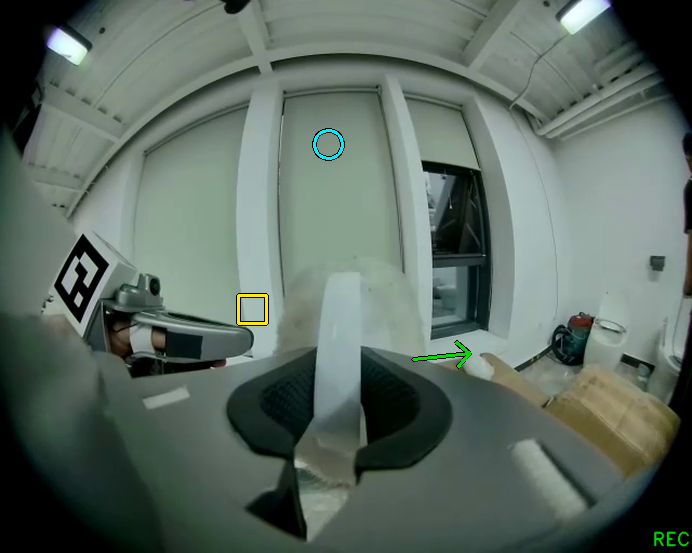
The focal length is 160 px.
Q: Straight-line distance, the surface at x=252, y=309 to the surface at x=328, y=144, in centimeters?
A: 121.8 cm
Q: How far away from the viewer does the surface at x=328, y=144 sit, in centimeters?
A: 98.8 cm
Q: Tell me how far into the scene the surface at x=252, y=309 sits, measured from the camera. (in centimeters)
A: 88.2 cm
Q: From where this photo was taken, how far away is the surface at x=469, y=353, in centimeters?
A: 92.7 cm
